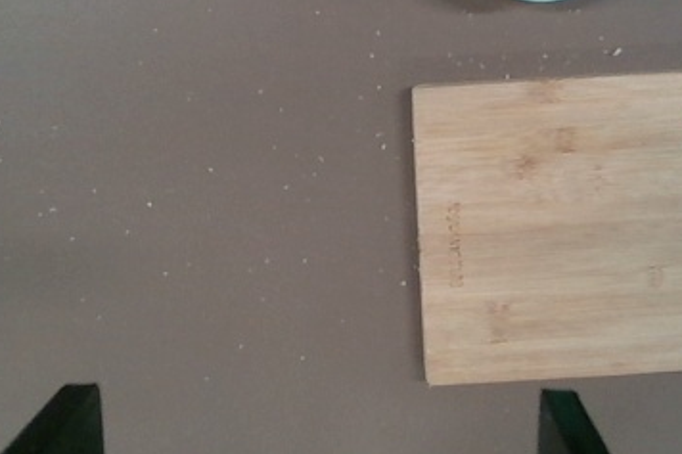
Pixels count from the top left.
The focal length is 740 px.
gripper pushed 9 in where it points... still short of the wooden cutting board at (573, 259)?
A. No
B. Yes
B
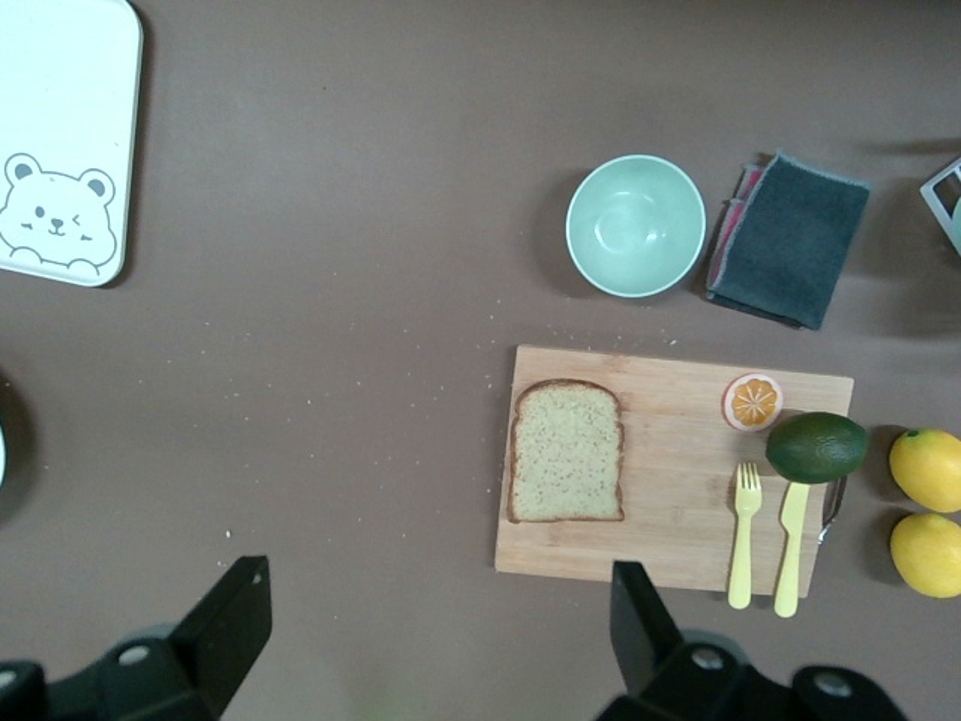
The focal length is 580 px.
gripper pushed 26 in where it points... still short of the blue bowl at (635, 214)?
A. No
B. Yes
A
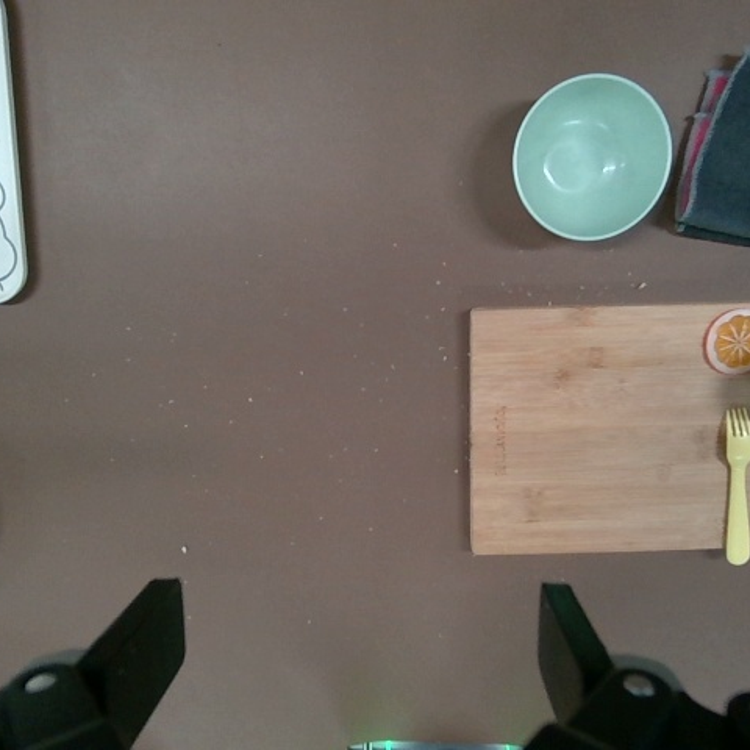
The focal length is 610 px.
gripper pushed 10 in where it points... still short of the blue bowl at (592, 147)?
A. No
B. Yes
B
